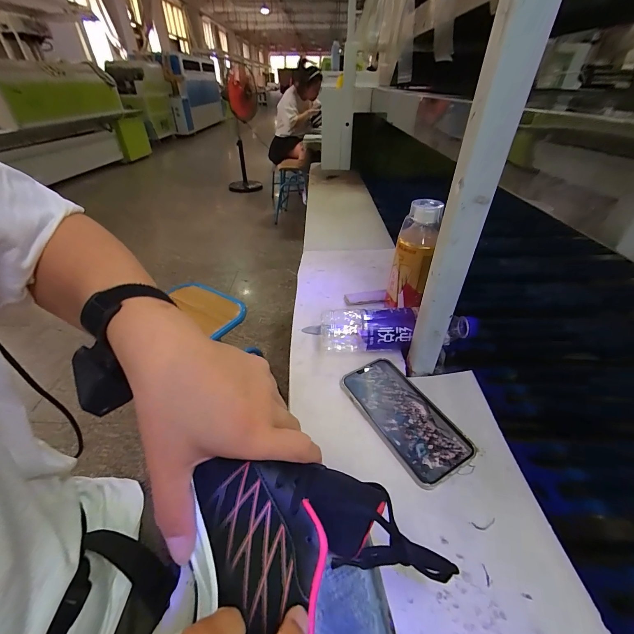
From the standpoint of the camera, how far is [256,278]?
2031 millimetres

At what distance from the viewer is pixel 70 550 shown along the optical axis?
0.256 m

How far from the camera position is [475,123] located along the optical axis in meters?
0.262

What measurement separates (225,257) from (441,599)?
2.362m

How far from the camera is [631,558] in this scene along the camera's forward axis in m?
0.327

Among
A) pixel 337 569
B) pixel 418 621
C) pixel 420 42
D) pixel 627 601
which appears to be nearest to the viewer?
pixel 337 569

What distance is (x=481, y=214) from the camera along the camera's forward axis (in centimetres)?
28.7

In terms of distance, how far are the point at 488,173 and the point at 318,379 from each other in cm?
30.0

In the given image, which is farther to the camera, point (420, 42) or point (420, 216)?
point (420, 42)

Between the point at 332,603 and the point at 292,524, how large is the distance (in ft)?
0.162

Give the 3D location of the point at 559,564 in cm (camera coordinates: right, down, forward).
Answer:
(20.9, 21.3, 26.3)

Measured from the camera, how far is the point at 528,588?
9.91 inches

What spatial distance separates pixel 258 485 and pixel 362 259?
1.895 ft

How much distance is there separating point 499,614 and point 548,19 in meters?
0.435

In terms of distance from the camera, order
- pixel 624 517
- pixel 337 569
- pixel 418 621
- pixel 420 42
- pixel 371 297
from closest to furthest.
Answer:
pixel 337 569
pixel 418 621
pixel 624 517
pixel 371 297
pixel 420 42

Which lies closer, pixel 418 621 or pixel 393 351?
pixel 418 621

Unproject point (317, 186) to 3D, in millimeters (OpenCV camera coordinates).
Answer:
(3, -544, 1272)

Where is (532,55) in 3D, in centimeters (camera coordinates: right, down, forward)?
(15.5, -18.9, 22.0)

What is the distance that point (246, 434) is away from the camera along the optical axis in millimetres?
207

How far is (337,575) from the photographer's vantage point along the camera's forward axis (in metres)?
0.194

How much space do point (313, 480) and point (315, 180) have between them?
1.313m

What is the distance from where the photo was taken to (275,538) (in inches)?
7.78

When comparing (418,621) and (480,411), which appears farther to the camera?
(480,411)
